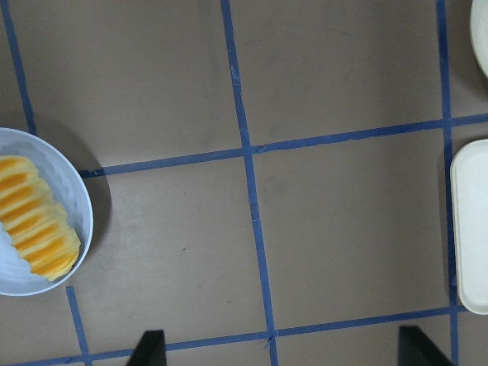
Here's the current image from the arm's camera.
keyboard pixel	Not found
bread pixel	30,217
